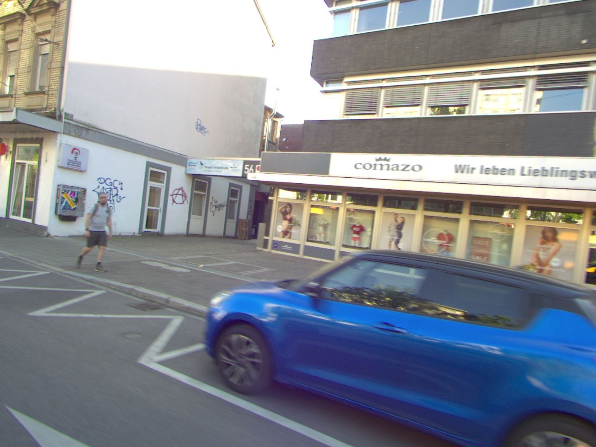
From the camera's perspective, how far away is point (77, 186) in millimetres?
13502

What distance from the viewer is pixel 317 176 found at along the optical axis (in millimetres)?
13358

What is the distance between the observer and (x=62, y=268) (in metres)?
8.17

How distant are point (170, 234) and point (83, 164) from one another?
5307 mm

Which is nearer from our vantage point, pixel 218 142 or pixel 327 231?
pixel 327 231

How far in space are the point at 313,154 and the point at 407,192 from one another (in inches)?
139

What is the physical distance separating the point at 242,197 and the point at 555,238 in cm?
1598

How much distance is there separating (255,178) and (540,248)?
382 inches

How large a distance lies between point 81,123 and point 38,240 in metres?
4.40

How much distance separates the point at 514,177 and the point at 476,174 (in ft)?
3.13

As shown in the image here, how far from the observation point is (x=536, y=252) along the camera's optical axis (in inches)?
443

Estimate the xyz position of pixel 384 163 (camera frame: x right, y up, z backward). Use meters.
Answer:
(2.82, 1.88, -12.16)

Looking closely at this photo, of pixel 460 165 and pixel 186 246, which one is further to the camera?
pixel 186 246

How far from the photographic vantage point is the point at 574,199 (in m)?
9.61

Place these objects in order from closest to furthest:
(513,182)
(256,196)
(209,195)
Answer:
(513,182) → (209,195) → (256,196)

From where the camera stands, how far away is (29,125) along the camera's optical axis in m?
12.2

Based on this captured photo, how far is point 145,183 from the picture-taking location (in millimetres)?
16123

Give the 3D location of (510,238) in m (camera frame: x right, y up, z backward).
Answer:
(6.79, -0.47, -11.98)

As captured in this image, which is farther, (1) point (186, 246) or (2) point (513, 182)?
(1) point (186, 246)

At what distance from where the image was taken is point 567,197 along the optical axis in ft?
31.8

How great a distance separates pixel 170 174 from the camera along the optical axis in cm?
1729

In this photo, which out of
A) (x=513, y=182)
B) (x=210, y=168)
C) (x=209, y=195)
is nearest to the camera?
(x=513, y=182)

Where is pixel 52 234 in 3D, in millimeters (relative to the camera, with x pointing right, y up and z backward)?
(-8800, -390, -12907)
